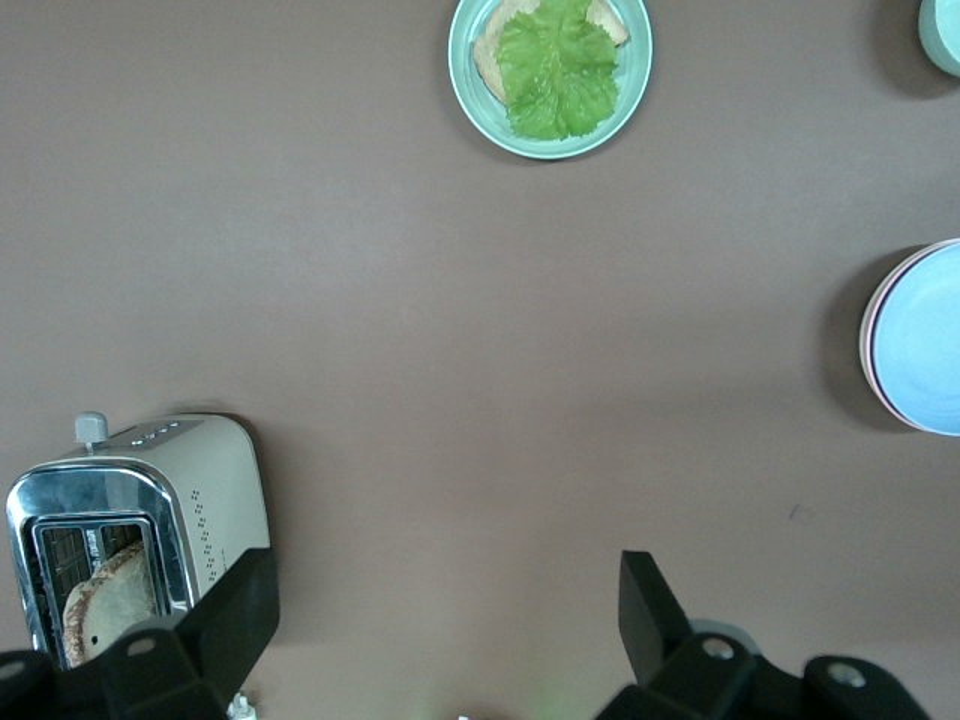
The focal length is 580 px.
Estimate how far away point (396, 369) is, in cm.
64.1
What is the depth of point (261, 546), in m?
0.641
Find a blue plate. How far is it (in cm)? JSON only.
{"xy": [918, 318], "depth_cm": 59.3}
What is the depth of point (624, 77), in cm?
57.7
